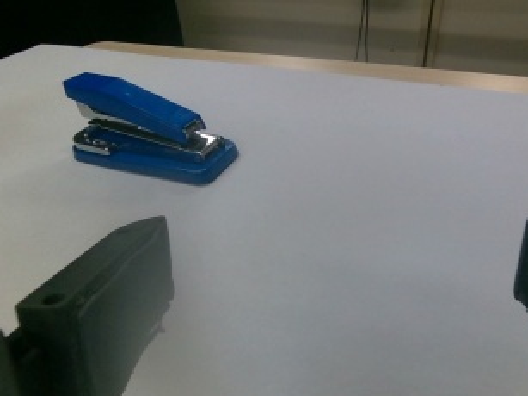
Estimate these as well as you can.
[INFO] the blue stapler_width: 5.7 cm
